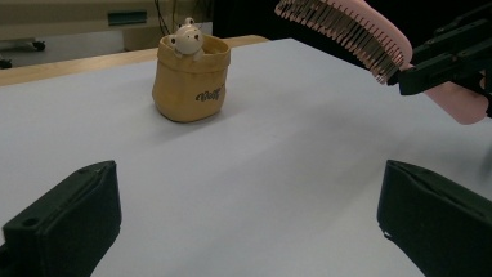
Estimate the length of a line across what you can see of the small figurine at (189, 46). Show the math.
Actual span ≈ 3.1 cm
Edges: (179, 28), (197, 58)
Span in the image = sqrt((197 - 179)^2 + (58 - 28)^2) = 35 px
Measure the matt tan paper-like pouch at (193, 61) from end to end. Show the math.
Actual span ≈ 9.7 cm
Edges: (185, 121), (198, 27)
Span in the image = sqrt((198 - 185)^2 + (121 - 27)^2) = 95 px
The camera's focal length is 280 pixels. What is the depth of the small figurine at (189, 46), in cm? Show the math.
Depth = focal length * actual span / span in the image = 280 * 3.1 / 35 = 24.8 cm
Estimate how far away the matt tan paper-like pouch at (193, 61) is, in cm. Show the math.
Depth = focal length * actual span / span in the image = 280 * 9.7 / 95 = 28.6 cm
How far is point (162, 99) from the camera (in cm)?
30.3
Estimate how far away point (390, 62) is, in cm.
23.0
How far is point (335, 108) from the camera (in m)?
0.40
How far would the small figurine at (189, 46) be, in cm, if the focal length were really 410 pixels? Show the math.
Depth = focal length * actual span / span in the image = 410 * 3.1 / 35 = 36.3 cm
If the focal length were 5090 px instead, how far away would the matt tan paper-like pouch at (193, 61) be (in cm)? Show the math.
Depth = focal length * actual span / span in the image = 5090 * 9.7 / 95 = 519.7 cm
